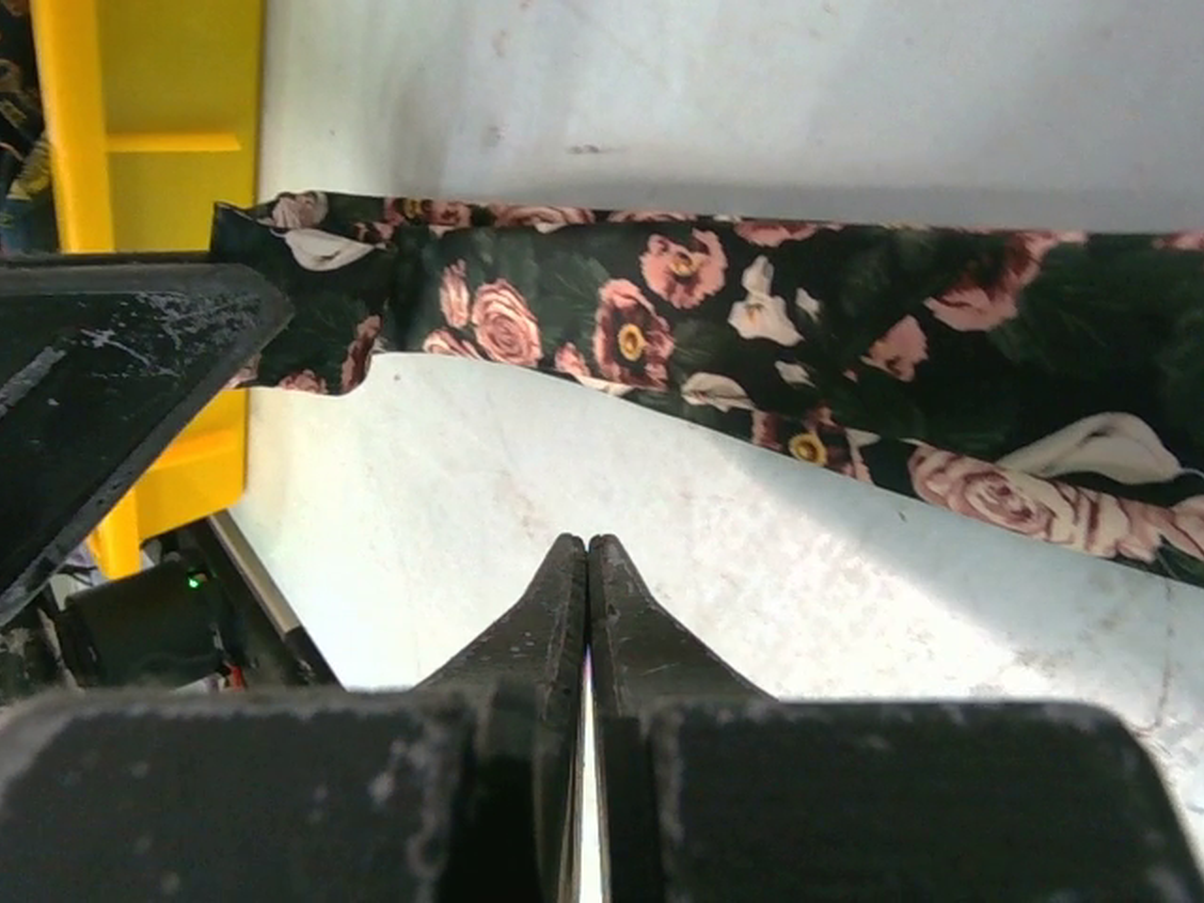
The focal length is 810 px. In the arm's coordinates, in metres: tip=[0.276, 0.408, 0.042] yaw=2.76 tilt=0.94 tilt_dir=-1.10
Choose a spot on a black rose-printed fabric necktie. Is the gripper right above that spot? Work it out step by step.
Black rose-printed fabric necktie: pixel (1107, 390)
Where the gripper would land: (700, 502)
Error right in the picture ≈ 0.074 m
Error up in the picture ≈ 0.039 m
Picture right, in the arm's axes = (cos(yaw), sin(yaw)) = (cos(2.76), sin(2.76)) = (-0.928, 0.372)
Picture up, in the arm's axes = (-sin(yaw), cos(yaw)) = (-0.372, -0.928)
Move = error right × picture right + error up × picture up = 0.074 × (-0.928, 0.372) + 0.039 × (-0.372, -0.928) = (-0.083, -0.009) m
Target = tip + move = (0.276, 0.408) + (-0.083, -0.009) = (0.193, 0.399) m
Distance to move = √((-0.083)² + (-0.009)²) = 0.083 m
Lined up (within 0.02 m)? 0.083 ≥ 0.02, so no
